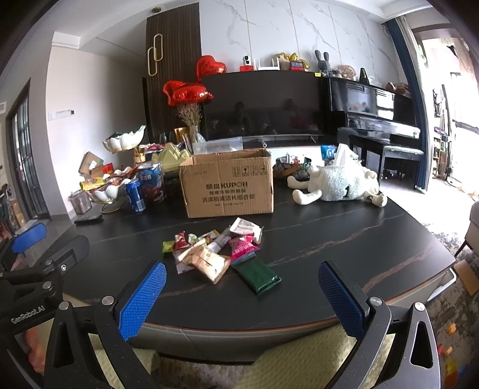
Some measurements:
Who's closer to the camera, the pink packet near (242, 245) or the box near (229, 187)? pink packet
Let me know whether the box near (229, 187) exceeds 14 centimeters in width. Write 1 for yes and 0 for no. 1
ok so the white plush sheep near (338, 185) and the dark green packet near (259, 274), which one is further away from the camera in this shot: white plush sheep
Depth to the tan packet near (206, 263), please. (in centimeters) 30.8
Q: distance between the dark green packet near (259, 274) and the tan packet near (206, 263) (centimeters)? 9.2
